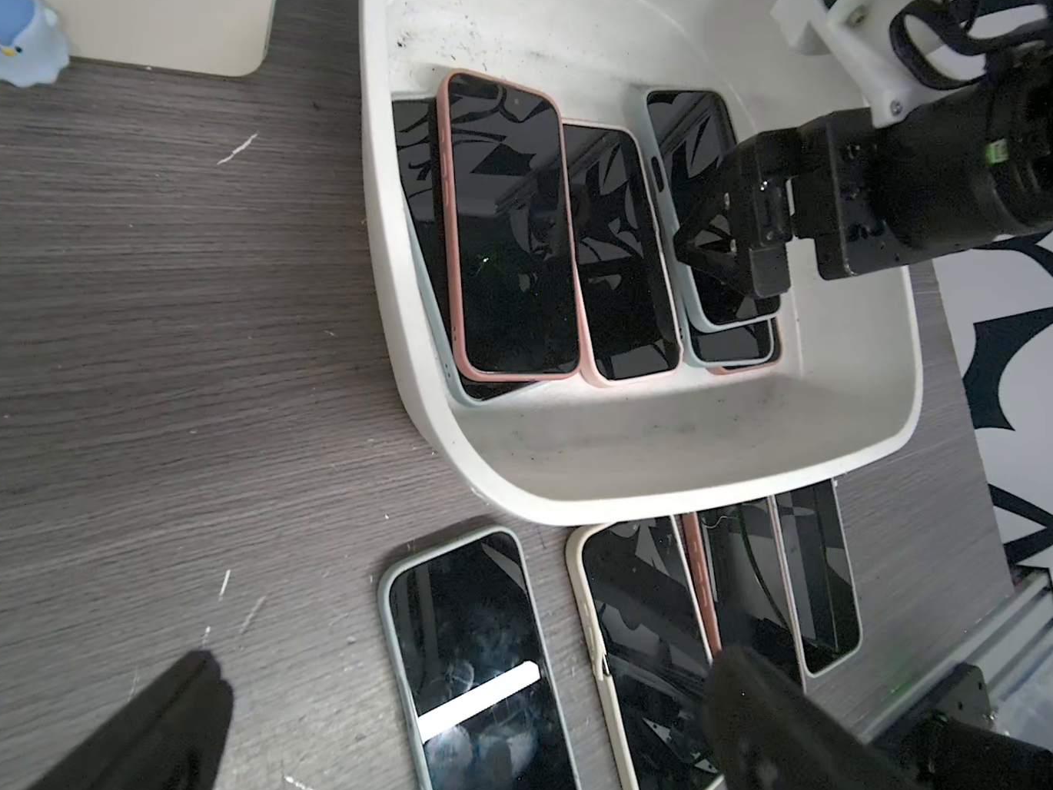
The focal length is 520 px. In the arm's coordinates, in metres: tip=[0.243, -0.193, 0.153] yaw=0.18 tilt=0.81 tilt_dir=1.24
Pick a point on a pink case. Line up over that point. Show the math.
Pink case: pixel (472, 373)
Spot straight below the gripper: (304, 588)
Gap right in the image ≈ 0.069 m
Gap up in the image ≈ 0.089 m
Image right, in the arm's axes = (cos(yaw), sin(yaw)) = (cos(0.18), sin(0.18)) = (0.984, 0.179)
Image up, in the arm's axes = (-sin(yaw), cos(yaw)) = (-0.179, 0.984)
Move = gap right × image right + gap up × image up = 0.069 × (0.984, 0.179) + 0.089 × (-0.179, 0.984) = (0.052, 0.100) m
Goal = tip + move = (0.243, -0.193) + (0.052, 0.100) = (0.295, -0.093) m
Distance to move = √(0.052² + 0.100²) = 0.113 m
Lined up before the move (within 0.02 m)? 0.113 ≥ 0.02, so no
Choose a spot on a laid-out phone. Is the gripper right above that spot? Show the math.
Laid-out phone: pixel (482, 711)
Spot straight below the gripper: (304, 588)
Gap right in the image ≈ 0.083 m
Gap up in the image ≈ -0.055 m
Image right, in the arm's axes = (cos(yaw), sin(yaw)) = (cos(0.18), sin(0.18)) = (0.984, 0.179)
Image up, in the arm's axes = (-sin(yaw), cos(yaw)) = (-0.179, 0.984)
Move = gap right × image right + gap up × image up = 0.083 × (0.984, 0.179) + (-0.055) × (-0.179, 0.984) = (0.092, -0.039) m
Goal = tip + move = (0.243, -0.193) + (0.092, -0.039) = (0.335, -0.232) m
Distance to move = √(0.092² + (-0.039)²) = 0.100 m
Lined up (within 0.02 m)? 0.100 ≥ 0.02, so no
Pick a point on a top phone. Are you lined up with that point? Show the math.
Top phone: pixel (503, 174)
Spot straight below the gripper: (304, 588)
Gap right in the image ≈ 0.083 m
Gap up in the image ≈ 0.188 m
Image right, in the arm's axes = (cos(yaw), sin(yaw)) = (cos(0.18), sin(0.18)) = (0.984, 0.179)
Image up, in the arm's axes = (-sin(yaw), cos(yaw)) = (-0.179, 0.984)
Move = gap right × image right + gap up × image up = 0.083 × (0.984, 0.179) + 0.188 × (-0.179, 0.984) = (0.048, 0.200) m
Goal = tip + move = (0.243, -0.193) + (0.048, 0.200) = (0.291, 0.007) m
Distance to move = √(0.048² + 0.200²) = 0.206 m
Lined up (within 0.02 m)? 0.206 ≥ 0.02, so no
